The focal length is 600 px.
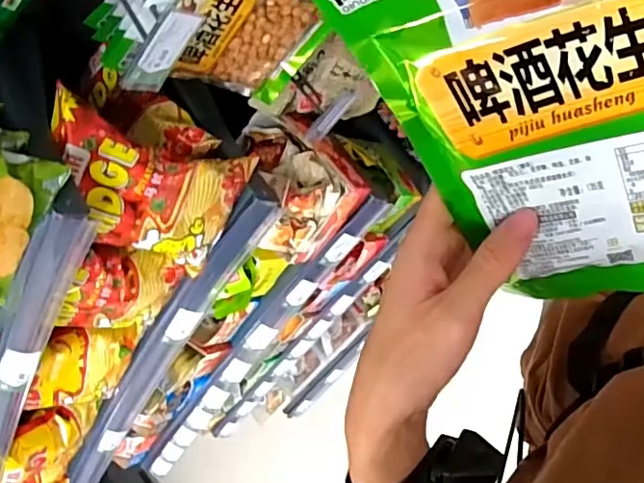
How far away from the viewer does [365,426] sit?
0.984 ft

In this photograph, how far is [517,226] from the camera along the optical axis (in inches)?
10.72

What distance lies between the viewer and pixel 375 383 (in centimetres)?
29.3

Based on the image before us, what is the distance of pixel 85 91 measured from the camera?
759 mm

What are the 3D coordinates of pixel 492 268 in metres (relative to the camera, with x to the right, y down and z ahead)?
(0.079, 0.012, 0.268)

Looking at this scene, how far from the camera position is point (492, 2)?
0.703 feet

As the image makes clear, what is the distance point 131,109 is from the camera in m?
0.708

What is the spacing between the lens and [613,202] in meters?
0.254

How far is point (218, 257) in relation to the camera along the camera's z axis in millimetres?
767

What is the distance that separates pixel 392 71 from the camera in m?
0.249
